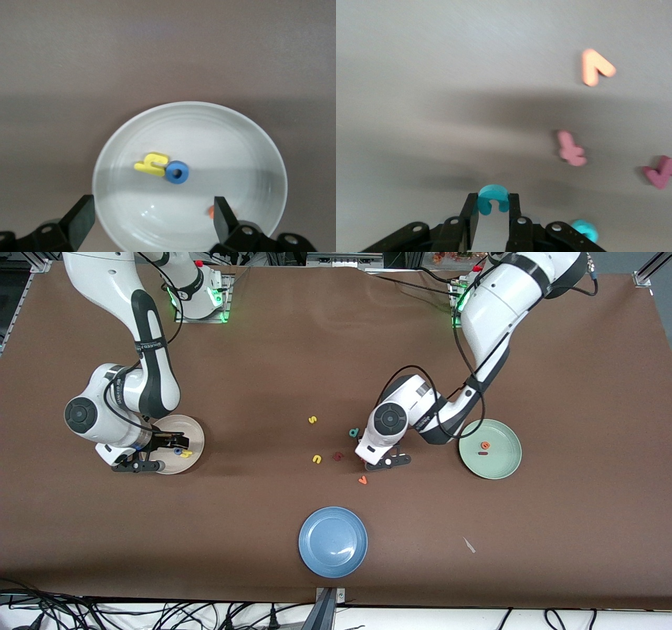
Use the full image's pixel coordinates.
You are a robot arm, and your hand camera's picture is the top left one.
### please estimate depth for the spot at pixel (65, 148)
227 millimeters

### The beige plate near (230, 142) is less than 90 millimeters from camera, true?
no

### Of the spot at pixel (279, 180) and the spot at pixel (99, 231), which sits deeper in the scene?
the spot at pixel (99, 231)

